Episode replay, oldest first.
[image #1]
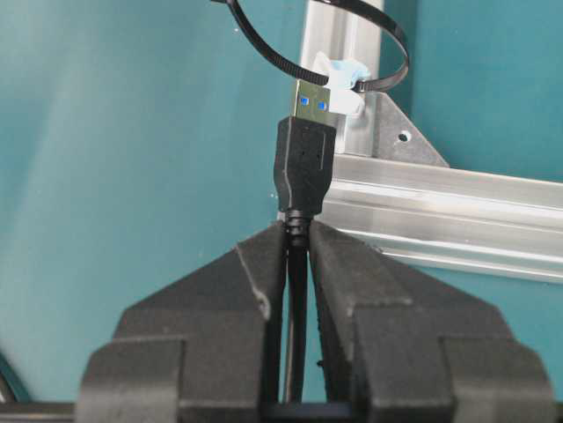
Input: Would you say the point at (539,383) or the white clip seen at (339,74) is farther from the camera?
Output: The white clip seen at (339,74).
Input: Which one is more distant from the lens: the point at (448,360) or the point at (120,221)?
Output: The point at (120,221).
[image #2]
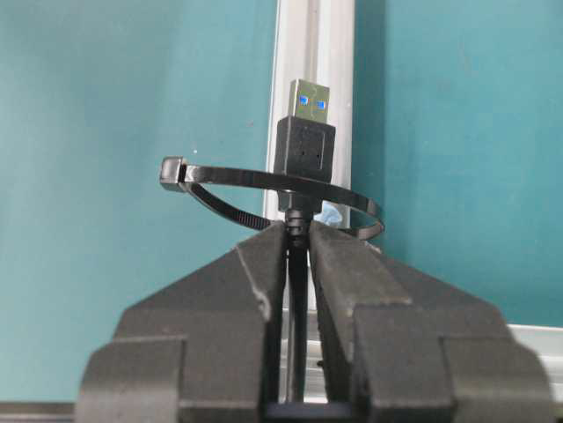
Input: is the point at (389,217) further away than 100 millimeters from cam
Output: Yes.
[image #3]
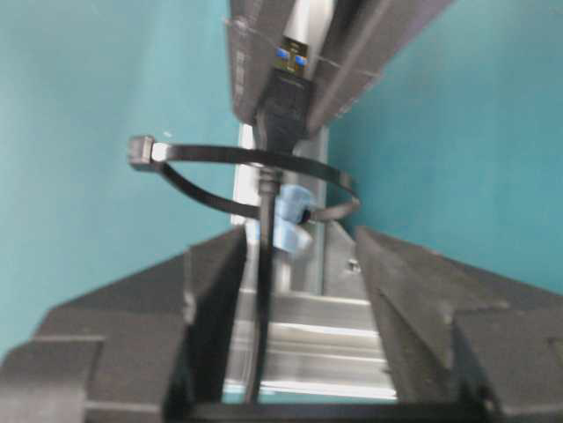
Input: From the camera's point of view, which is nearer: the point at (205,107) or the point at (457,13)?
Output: The point at (205,107).
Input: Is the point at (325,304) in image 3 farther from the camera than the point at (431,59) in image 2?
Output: No.
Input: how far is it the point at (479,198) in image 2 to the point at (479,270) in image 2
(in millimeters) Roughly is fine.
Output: 31 millimeters.
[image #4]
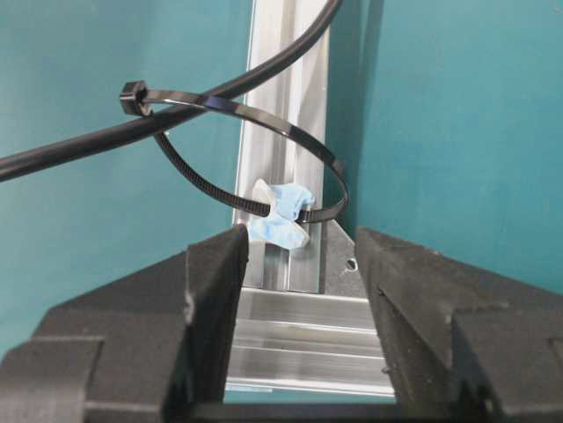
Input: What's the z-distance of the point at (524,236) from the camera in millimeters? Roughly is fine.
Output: 235 millimeters.
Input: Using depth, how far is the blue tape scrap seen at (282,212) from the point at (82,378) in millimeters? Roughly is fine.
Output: 121 millimeters.
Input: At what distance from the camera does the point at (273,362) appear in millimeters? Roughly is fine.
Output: 178 millimeters.
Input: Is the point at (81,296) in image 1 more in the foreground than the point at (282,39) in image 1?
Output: Yes.
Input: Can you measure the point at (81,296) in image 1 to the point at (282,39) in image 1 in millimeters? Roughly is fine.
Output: 135 millimeters.
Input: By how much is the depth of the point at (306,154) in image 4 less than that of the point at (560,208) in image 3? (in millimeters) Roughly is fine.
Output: 43 millimeters.
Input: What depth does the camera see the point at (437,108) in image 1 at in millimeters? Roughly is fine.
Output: 241 millimeters.
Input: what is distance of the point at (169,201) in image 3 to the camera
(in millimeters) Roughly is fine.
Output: 221 millimeters.
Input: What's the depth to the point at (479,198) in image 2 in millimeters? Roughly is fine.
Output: 236 millimeters.
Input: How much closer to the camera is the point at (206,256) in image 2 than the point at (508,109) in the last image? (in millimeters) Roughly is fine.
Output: 37 millimeters.
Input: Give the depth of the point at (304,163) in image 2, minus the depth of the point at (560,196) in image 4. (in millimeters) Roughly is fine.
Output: -84 millimeters.
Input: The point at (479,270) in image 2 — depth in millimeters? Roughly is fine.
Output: 226 millimeters.
